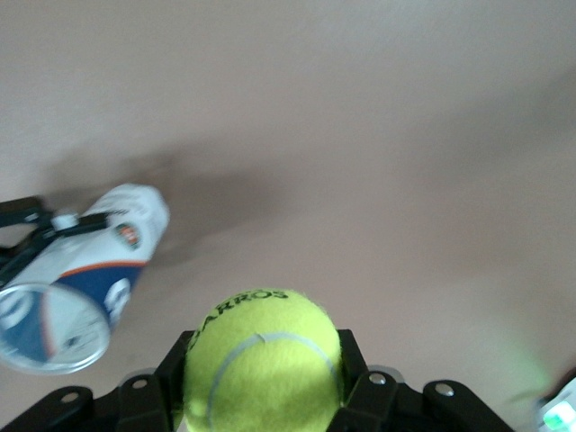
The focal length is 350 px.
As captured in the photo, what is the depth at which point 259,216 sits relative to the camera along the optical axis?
17.12 inches

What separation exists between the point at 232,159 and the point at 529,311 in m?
0.47

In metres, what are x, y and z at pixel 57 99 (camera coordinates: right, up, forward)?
(-0.254, 0.129, 0.376)

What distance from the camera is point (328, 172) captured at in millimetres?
413

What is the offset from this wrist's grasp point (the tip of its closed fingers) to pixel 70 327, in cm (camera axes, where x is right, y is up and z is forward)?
(-16.3, -2.7, 10.9)

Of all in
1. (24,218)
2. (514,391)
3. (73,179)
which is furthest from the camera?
(514,391)

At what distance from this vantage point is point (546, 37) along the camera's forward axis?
357mm

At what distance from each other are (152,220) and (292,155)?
0.17 metres

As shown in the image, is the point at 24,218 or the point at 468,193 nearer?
the point at 24,218

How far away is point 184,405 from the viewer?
0.12 m

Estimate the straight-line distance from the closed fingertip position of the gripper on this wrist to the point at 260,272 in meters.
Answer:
0.30

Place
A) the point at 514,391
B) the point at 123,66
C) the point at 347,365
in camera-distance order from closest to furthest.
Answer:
the point at 347,365 → the point at 123,66 → the point at 514,391

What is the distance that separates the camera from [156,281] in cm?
47.1

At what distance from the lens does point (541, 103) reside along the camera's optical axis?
383 millimetres

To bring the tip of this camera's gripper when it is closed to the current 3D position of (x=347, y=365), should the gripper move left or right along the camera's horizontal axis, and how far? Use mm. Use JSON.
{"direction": "right", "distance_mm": 31}

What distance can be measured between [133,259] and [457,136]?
1.213 feet

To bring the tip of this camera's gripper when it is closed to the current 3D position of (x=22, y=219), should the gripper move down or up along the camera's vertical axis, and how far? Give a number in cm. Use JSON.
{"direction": "up", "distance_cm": 5.8}

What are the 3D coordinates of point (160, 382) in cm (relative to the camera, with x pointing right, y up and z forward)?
(-4.3, -5.5, 11.6)

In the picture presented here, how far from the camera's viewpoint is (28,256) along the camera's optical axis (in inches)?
11.40

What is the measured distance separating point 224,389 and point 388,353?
1.522 feet

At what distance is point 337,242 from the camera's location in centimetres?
44.9

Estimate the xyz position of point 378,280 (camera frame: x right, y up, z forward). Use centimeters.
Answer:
(12.0, -8.5, 47.2)

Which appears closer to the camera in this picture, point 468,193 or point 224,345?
point 224,345

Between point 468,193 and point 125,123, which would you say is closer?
point 125,123

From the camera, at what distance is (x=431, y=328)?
50.6 cm

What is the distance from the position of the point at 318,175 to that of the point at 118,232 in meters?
0.22

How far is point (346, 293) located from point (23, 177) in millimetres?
428
